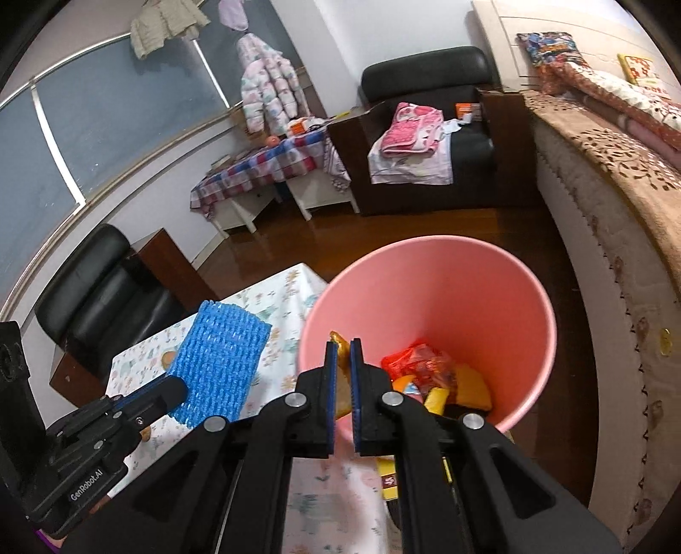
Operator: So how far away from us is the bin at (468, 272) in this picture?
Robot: 10.7 in
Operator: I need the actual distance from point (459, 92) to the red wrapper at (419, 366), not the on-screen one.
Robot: 57.7 in
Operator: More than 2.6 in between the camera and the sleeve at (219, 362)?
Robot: yes
